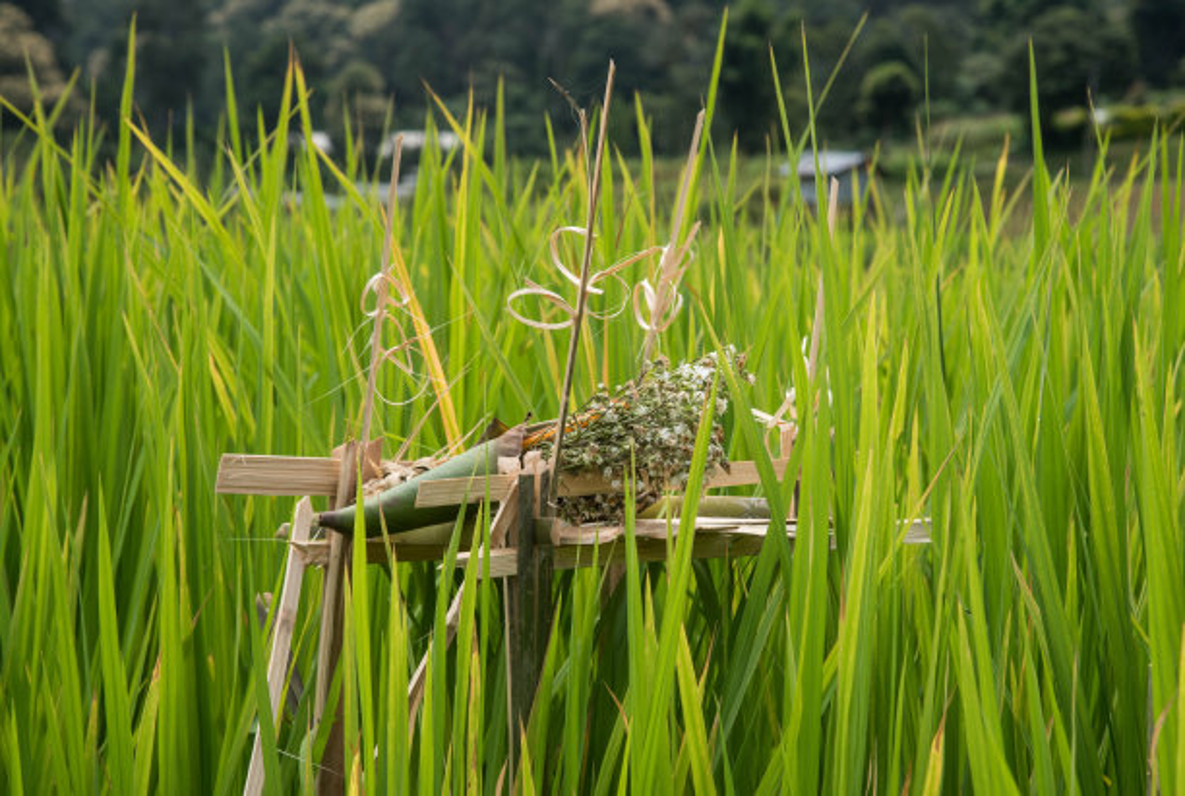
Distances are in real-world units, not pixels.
| distance between point (43, 643) and point (1129, 653) | 1.28 meters |
| camera depth of the wooden stake at (525, 618) | 1.63 meters |
| measured depth of the tied grass bunch at (645, 436) | 1.66 meters |
| the green bamboo tube at (407, 492) camera distance | 1.63 meters |
| depth to the thin twig at (583, 289) | 1.61 meters |
| point (43, 643) depth beyond point (1129, 653) | 0.35 meters |
